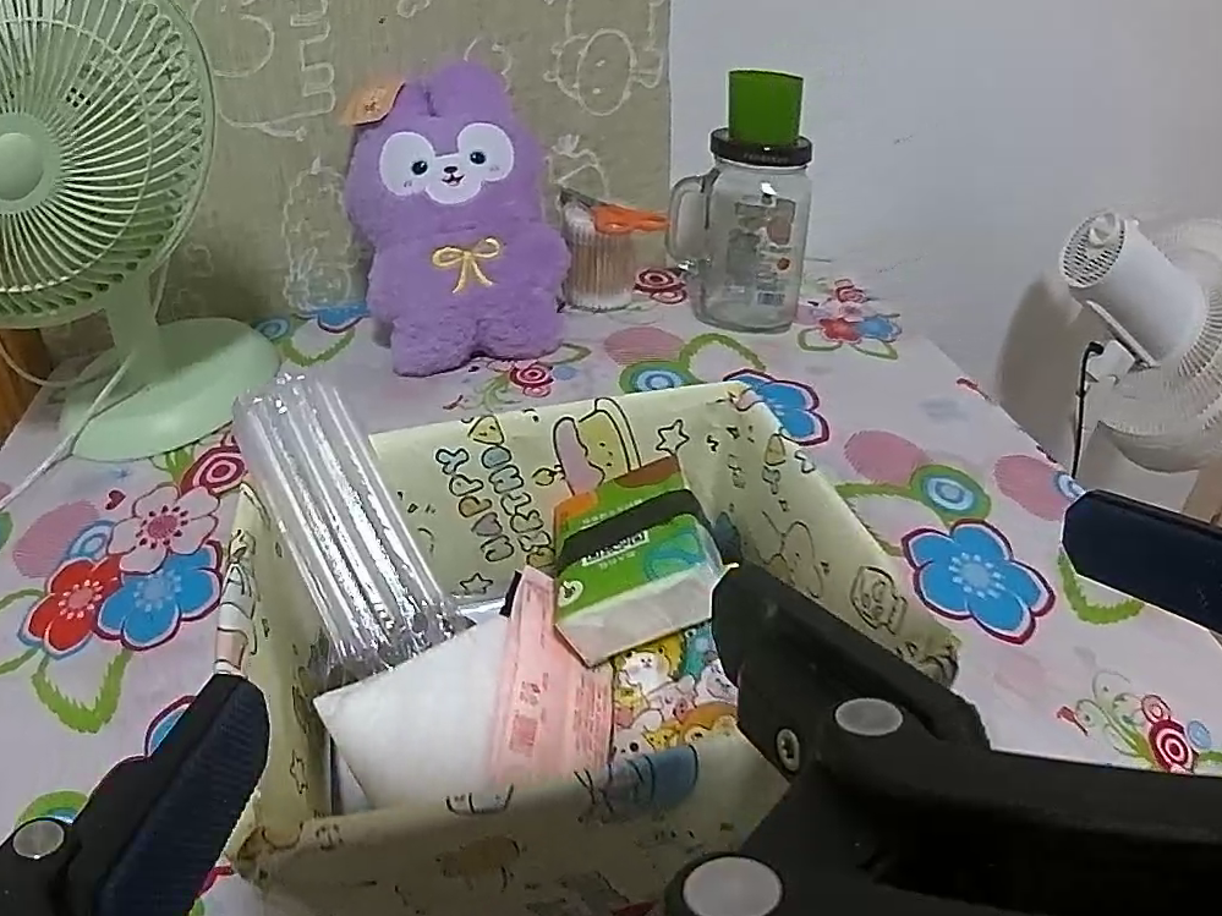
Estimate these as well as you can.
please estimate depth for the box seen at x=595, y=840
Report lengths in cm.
16.9

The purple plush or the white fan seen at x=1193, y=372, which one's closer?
purple plush

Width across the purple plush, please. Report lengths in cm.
12.0

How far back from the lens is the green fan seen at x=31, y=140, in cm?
27.2

